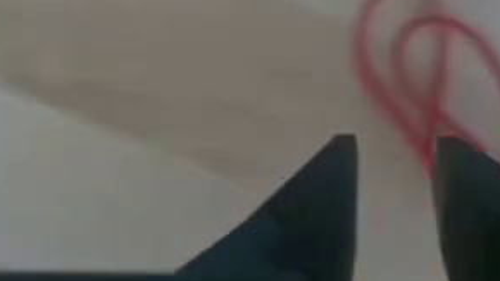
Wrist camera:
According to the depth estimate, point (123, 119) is 15 cm from the camera.
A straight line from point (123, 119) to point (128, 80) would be 1 cm long.
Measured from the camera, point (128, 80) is 14 cm away.
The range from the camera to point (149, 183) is 15 cm.
